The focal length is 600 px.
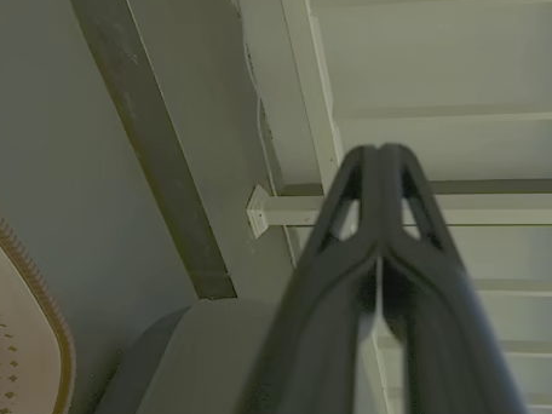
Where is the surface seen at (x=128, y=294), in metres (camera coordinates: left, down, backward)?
(0.196, 0.116, -0.853)

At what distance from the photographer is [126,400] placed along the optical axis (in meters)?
0.722

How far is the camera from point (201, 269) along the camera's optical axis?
100.2cm

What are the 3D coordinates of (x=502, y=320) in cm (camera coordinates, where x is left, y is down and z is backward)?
(-46.9, 23.6, -120.8)

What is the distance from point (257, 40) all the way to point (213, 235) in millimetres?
365

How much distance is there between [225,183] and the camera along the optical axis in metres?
0.980

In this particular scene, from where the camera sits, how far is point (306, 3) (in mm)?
786

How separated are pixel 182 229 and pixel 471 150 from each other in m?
0.566

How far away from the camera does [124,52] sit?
0.754 m

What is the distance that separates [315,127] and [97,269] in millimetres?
368

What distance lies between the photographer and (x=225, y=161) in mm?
979

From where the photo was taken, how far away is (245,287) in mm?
1052

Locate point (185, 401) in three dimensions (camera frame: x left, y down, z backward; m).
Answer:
(0.095, 0.209, -0.688)

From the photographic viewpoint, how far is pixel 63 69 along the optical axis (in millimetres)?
714

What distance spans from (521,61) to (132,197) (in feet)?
2.306

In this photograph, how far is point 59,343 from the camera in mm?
536

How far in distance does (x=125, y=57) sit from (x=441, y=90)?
605 mm

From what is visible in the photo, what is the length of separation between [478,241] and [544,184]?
18.8 centimetres
